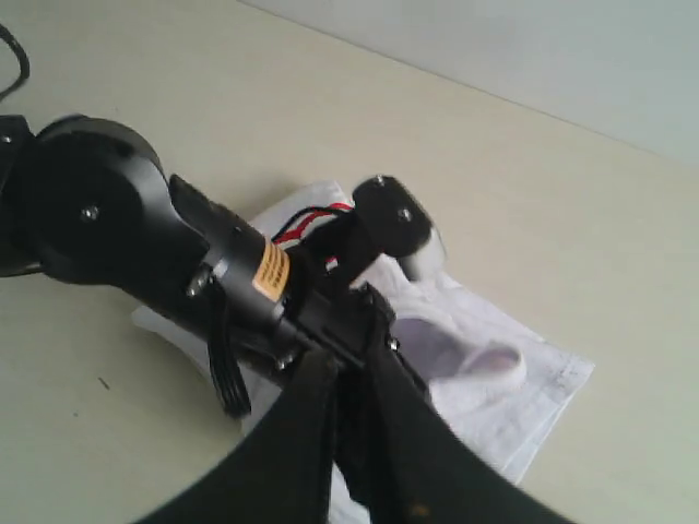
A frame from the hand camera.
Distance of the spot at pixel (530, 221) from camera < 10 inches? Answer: no
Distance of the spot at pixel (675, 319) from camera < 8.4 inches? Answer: no
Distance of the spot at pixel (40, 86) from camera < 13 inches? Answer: no
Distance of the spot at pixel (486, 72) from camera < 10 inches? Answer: no
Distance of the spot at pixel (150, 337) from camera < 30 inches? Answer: yes
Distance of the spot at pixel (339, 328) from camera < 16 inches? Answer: yes
